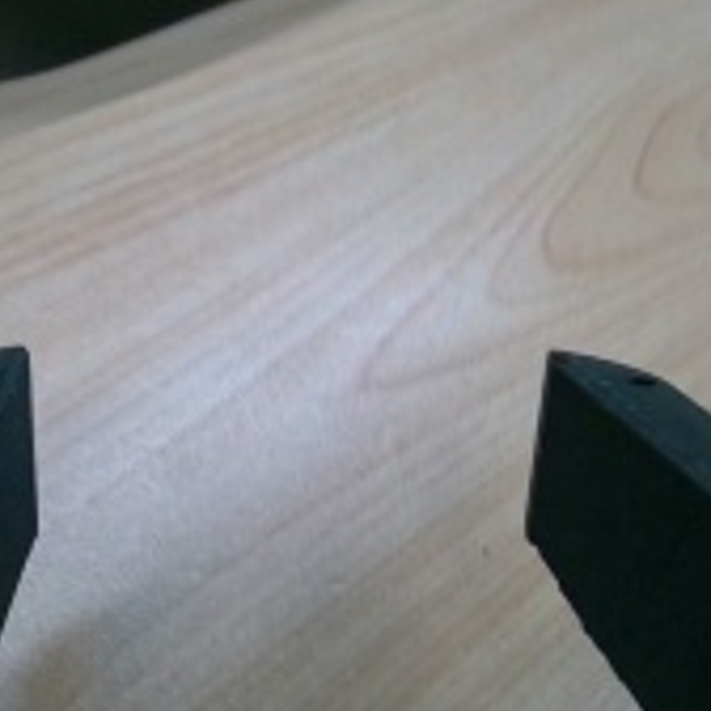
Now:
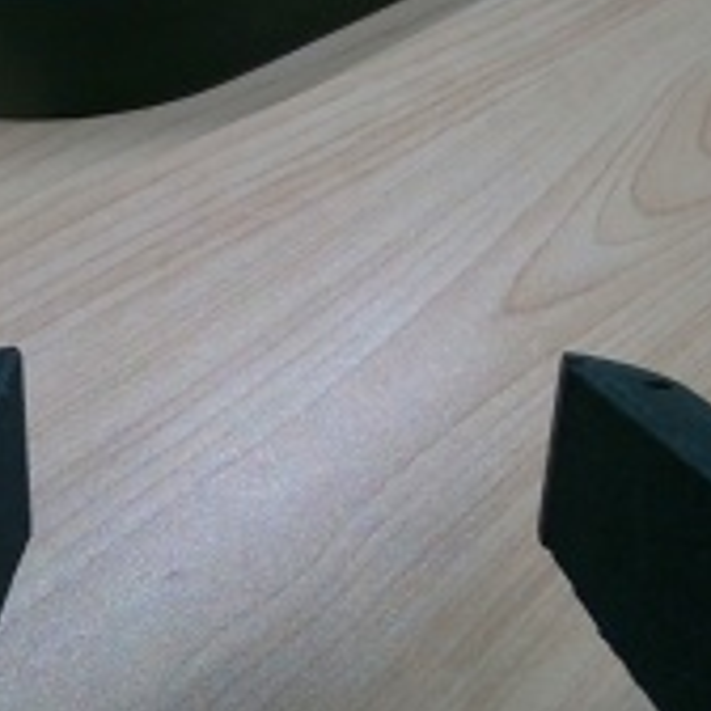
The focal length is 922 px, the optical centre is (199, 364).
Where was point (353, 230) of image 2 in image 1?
[196, 263]
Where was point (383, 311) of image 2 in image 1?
[210, 374]
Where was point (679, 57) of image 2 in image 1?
[629, 66]
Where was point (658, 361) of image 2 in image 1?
hidden
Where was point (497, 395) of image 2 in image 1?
[329, 499]
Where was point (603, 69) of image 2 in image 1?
[537, 75]
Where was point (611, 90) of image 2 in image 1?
[542, 103]
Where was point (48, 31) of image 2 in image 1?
out of view
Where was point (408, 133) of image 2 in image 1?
[290, 140]
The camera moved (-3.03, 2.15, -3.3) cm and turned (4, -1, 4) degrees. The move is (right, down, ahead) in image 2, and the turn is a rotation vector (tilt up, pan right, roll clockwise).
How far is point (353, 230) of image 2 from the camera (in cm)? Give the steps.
Same point in image 1: (196, 263)
Lens distortion: small
Without the rotation = (196, 263) rotated by (-4, 1, -4) degrees = (207, 328)
Disparity in x = 207 - 353 = -146 px
Pixels from centre = 207 - 199 = 8 px
Depth = (focal length * move right - pixels from centre * move ahead) / disparity = (922 * (-3.03) - 8 * (-3.3)) / (-146) = (-2793.66 - (-26.4)) / (-146) = -2767.26 / (-146) = 19.0 cm
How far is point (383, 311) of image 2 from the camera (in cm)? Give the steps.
Same point in image 1: (210, 374)
Lens distortion: small
Without the rotation = (210, 374) rotated by (-4, 1, -4) degrees = (229, 437)
Disparity in x = 229 - 383 = -154 px
Pixels from centre = 229 - 199 = 30 px
Depth = (focal length * move right - pixels from centre * move ahead) / disparity = (922 * (-3.03) - 30 * (-3.3)) / (-154) = (-2793.66 - (-99)) / (-154) = -2694.66 / (-154) = 17.5 cm
